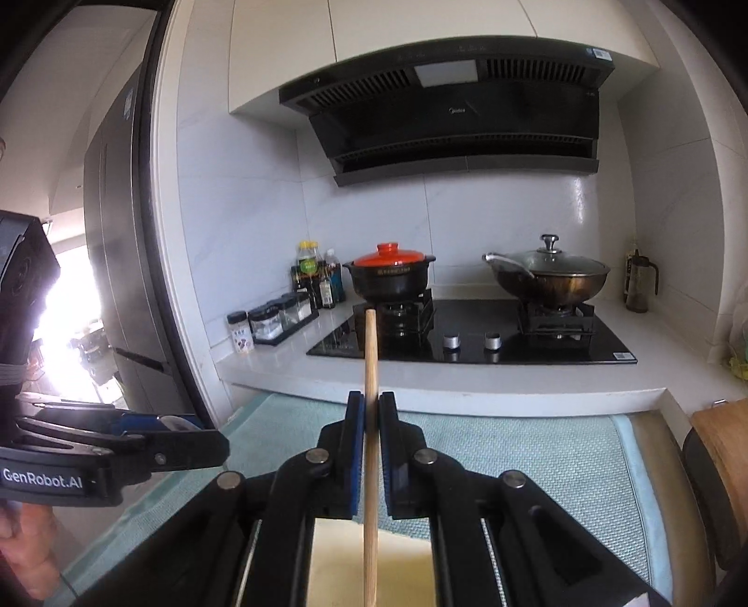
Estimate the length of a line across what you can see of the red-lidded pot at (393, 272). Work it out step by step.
True size ≈ 17.0 cm
Opposite edges: (376, 302), (395, 242)
Size in pixels = sqrt((395 - 376)^2 + (302 - 242)^2) = 63 px
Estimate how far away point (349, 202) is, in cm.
101.2
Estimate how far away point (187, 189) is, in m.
0.572
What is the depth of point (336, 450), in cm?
8.4
